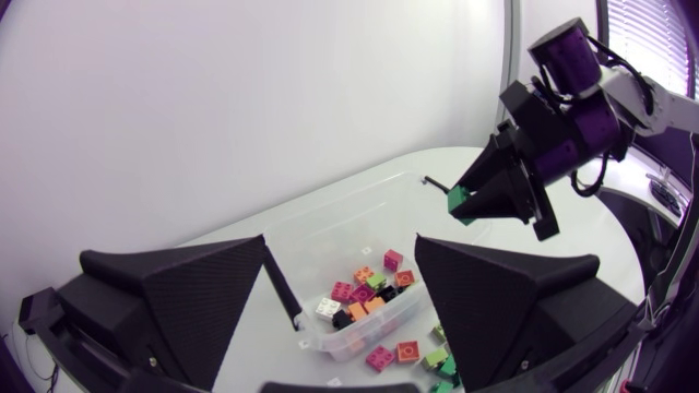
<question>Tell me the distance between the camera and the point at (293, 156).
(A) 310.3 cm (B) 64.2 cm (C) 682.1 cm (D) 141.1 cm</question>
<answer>(B) 64.2 cm</answer>
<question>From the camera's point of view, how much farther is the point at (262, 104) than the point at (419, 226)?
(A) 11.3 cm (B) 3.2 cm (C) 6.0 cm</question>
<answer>(A) 11.3 cm</answer>
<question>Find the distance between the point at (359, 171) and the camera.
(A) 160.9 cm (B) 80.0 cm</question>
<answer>(B) 80.0 cm</answer>
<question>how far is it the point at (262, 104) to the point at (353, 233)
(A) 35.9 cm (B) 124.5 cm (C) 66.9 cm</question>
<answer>(A) 35.9 cm</answer>
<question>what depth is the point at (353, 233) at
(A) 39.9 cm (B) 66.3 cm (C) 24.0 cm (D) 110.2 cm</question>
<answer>(A) 39.9 cm</answer>
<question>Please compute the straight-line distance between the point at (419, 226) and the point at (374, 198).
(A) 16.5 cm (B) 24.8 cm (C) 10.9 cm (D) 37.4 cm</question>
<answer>(C) 10.9 cm</answer>
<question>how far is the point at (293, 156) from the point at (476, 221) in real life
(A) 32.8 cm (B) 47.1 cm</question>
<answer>(B) 47.1 cm</answer>
